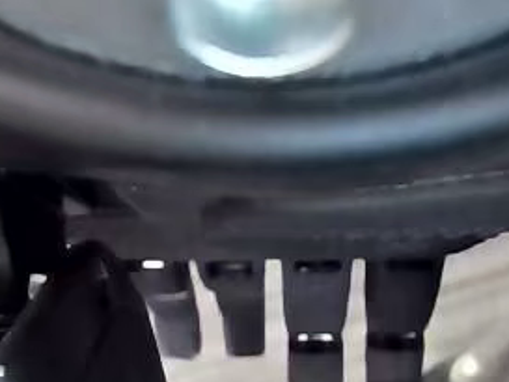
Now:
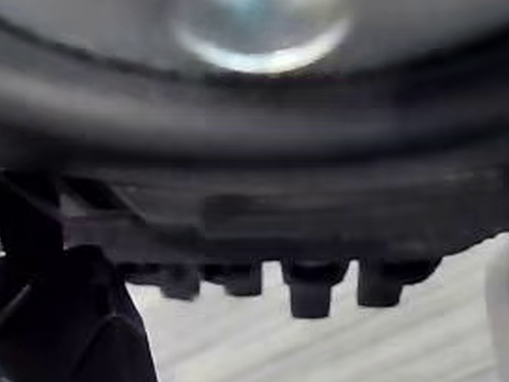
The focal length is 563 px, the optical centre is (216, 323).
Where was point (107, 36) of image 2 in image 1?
moved
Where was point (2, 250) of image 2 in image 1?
on the gripper
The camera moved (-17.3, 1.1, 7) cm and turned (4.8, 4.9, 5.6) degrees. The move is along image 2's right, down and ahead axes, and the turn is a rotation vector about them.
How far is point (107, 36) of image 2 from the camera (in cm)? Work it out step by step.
Match in image 1: it moved, so can't triangulate
Estimated depth: about 4.8 cm
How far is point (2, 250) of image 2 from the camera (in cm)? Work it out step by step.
Match in image 1: it moves with the camera, so can't triangulate
Estimated depth: about 5.8 cm
